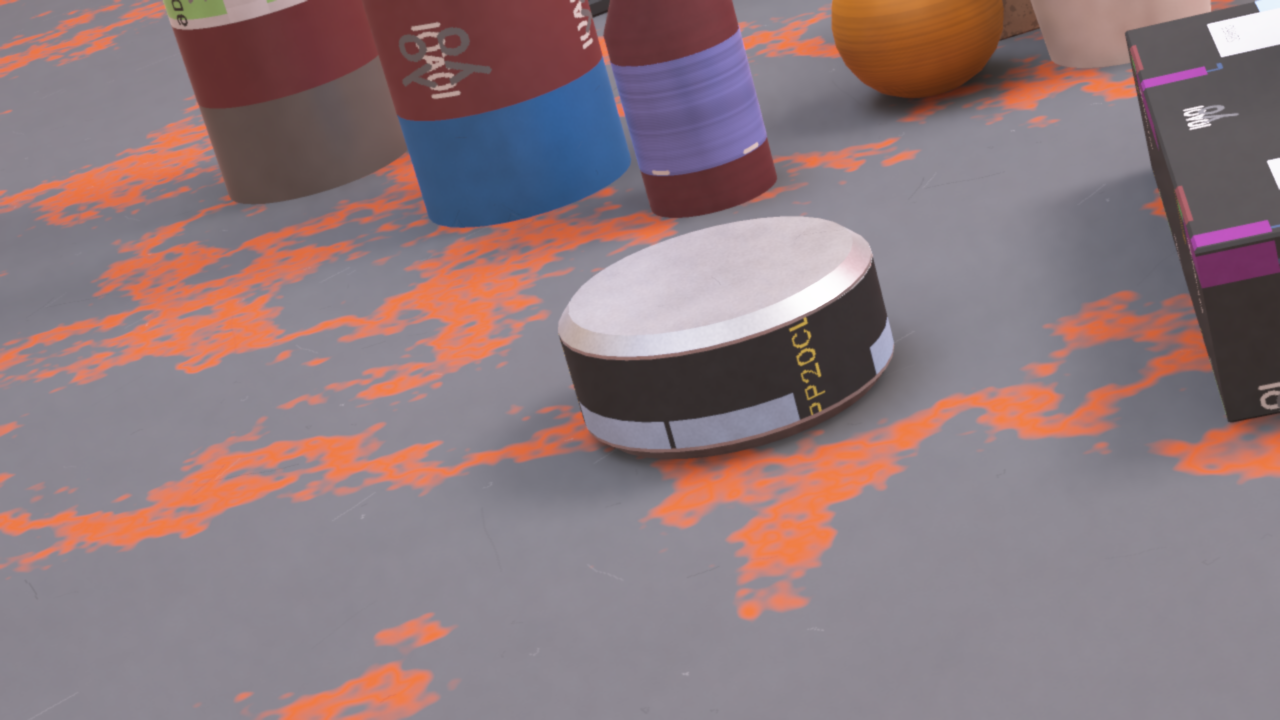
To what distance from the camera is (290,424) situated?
0.748 metres

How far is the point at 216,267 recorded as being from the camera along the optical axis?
3.028 ft

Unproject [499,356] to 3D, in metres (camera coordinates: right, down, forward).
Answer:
(-0.042, -0.001, 0.755)

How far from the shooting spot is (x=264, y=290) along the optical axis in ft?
2.889

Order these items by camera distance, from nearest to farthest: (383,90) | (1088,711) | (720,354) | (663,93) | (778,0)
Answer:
(1088,711) → (720,354) → (663,93) → (383,90) → (778,0)

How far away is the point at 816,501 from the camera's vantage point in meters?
0.602

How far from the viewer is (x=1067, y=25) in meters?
0.865

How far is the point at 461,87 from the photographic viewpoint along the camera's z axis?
0.863 metres

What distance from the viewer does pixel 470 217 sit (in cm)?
88.4

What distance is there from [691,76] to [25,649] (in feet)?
0.958

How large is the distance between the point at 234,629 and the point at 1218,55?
0.308 m

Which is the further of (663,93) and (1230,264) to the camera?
(663,93)

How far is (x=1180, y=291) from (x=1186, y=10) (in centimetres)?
22.4

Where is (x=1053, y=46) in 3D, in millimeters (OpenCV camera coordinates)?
(143, -109, 878)

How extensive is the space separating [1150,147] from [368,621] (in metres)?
0.273

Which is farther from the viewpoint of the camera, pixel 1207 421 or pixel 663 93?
pixel 663 93

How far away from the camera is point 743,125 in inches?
32.48

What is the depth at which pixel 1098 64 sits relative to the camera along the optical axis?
86.6cm

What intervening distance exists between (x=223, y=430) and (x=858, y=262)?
0.215 meters

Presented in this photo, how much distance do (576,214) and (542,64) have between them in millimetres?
52

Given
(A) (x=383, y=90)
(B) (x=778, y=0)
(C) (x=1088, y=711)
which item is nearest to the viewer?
(C) (x=1088, y=711)

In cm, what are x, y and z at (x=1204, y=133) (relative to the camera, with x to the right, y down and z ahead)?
(14.2, -5.7, 63.9)

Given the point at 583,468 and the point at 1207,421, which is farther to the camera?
the point at 583,468
